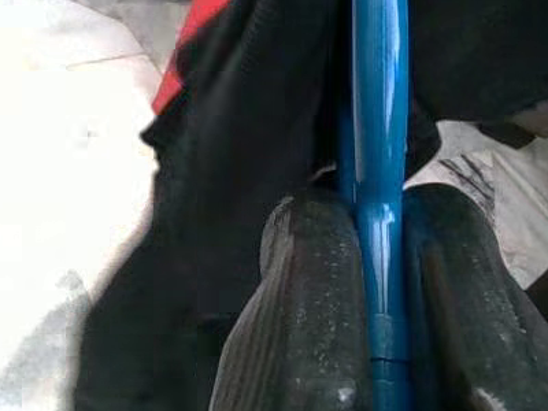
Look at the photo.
Operator: What's the distance from my viewpoint to pixel (382, 277)?
Robot: About 8.0 cm from the camera.
Operator: What's the distance from my viewpoint to pixel (67, 19)?
Robot: About 113.7 cm from the camera.
Operator: What's the distance from my viewpoint to pixel (67, 182)?
Robot: About 93.7 cm from the camera.
